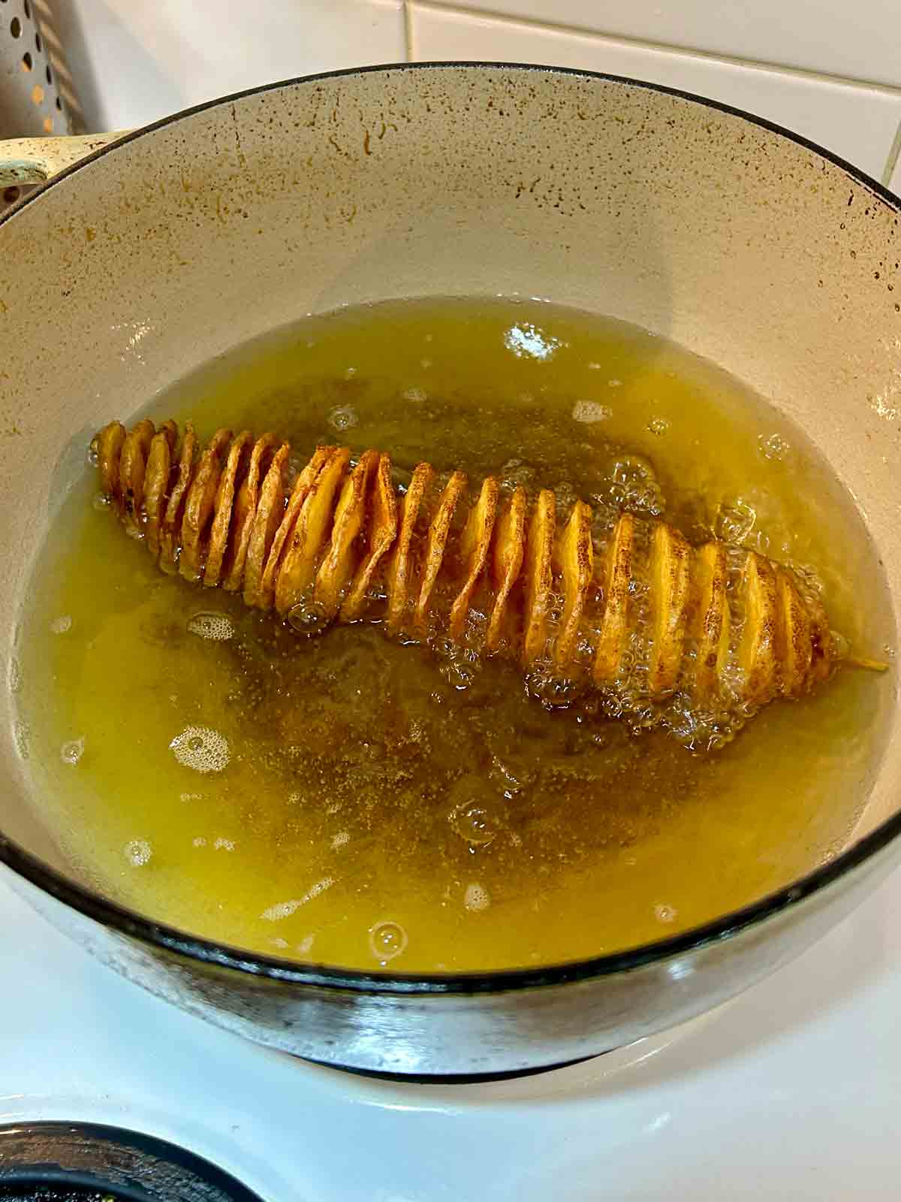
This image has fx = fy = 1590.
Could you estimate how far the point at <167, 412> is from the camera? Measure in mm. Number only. 495
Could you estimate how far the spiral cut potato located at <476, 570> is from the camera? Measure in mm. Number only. 416
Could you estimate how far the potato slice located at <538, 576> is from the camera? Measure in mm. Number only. 411
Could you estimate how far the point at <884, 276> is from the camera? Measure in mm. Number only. 429
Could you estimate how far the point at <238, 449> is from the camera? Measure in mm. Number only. 437
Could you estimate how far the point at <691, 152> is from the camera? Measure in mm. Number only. 458
